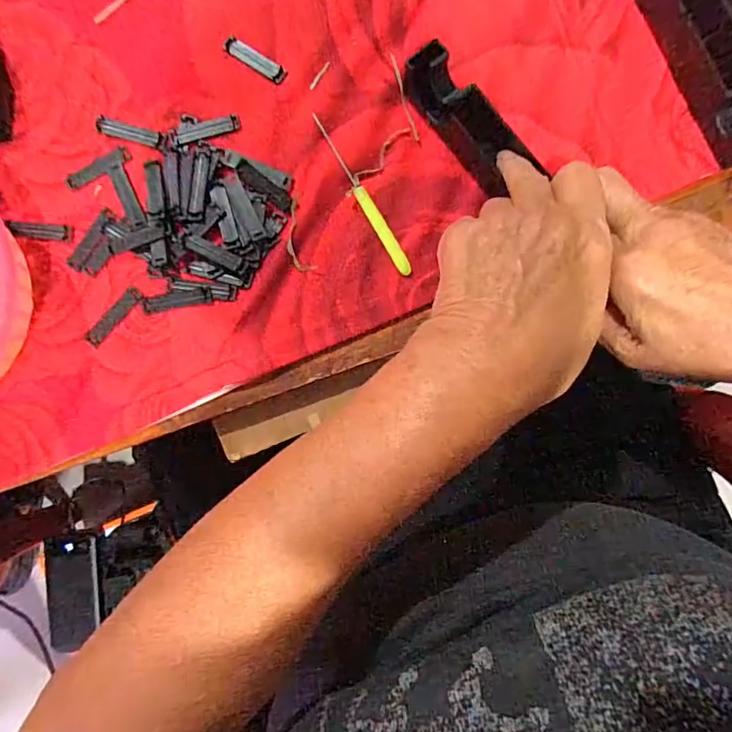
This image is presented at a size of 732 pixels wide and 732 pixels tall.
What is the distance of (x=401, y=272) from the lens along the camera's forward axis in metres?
0.316

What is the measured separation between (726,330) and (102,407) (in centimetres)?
35.1

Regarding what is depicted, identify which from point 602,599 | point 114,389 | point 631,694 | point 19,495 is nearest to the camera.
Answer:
point 631,694

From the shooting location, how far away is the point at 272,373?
0.319 meters

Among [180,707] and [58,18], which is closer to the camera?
[180,707]

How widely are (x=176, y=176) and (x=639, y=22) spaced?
12.46 inches

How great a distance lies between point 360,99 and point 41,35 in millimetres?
216

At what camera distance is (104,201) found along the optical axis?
325mm

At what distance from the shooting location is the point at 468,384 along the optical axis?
0.646ft

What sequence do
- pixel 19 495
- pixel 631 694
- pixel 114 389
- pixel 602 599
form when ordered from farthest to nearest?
pixel 19 495 → pixel 114 389 → pixel 602 599 → pixel 631 694

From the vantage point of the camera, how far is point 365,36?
0.324 meters

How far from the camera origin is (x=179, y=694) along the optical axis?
18.1 cm

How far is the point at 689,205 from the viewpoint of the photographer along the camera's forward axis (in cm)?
31.6

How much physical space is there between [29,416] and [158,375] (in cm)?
8.7

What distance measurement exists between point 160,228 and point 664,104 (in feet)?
1.098

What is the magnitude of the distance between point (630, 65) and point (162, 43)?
308 mm

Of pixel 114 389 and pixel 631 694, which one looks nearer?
pixel 631 694

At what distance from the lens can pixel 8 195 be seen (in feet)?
1.065

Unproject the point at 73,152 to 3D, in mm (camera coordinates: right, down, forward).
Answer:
(-194, -142, 327)

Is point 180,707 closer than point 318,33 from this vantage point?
Yes

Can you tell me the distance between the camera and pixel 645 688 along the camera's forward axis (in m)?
0.174

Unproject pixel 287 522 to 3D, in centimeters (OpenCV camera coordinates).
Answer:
(-3.0, 6.1, 19.2)

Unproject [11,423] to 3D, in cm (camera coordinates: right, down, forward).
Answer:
(-22.8, 3.7, 31.8)
